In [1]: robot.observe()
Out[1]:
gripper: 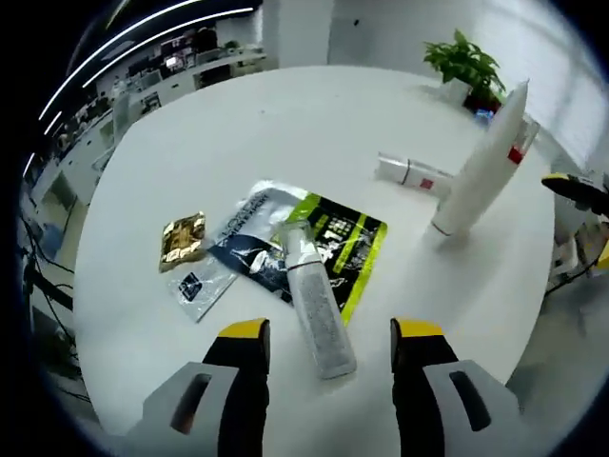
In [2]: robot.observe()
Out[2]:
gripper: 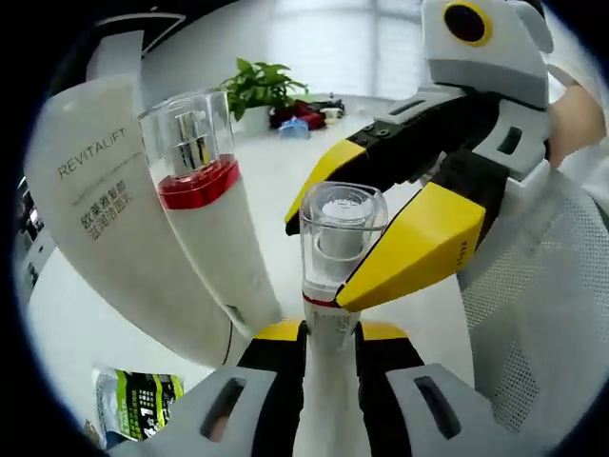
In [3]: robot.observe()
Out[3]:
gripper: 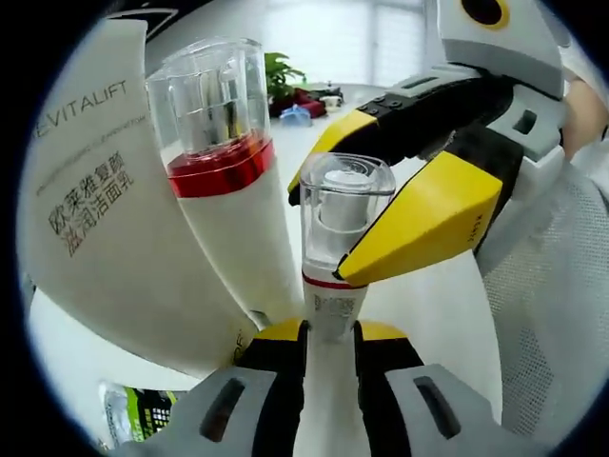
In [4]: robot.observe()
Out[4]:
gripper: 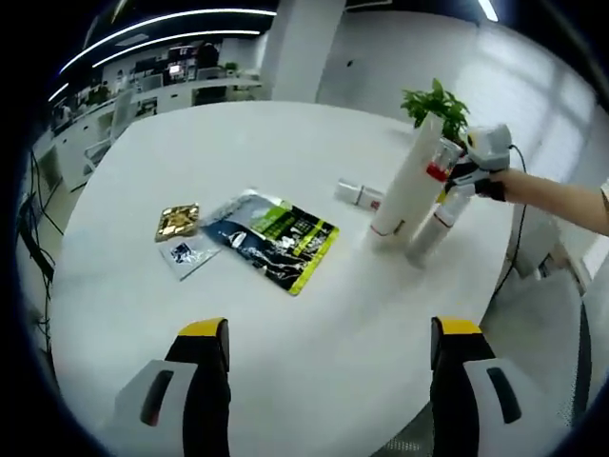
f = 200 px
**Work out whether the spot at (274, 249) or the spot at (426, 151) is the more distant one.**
spot at (274, 249)

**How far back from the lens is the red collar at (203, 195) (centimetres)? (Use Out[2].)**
7.2

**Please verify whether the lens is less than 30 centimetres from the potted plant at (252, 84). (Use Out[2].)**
No.

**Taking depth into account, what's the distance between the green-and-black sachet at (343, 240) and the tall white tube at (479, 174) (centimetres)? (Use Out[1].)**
13.4

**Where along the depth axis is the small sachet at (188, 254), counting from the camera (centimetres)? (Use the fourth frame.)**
19.2

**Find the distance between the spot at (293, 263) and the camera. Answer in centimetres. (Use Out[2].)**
20.7

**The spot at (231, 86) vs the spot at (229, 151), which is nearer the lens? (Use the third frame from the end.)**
spot at (229, 151)

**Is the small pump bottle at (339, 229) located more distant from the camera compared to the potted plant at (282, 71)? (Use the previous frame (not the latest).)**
No.

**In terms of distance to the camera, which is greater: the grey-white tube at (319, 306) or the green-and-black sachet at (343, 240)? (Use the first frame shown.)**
green-and-black sachet

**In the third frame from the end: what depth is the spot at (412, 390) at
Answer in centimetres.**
4.6

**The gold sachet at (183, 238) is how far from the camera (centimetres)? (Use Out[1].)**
18.3

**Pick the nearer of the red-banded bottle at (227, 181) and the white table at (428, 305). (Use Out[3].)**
red-banded bottle

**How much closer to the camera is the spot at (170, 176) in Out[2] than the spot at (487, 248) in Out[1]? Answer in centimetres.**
13.5

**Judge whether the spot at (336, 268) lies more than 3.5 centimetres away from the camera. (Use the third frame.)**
Yes.

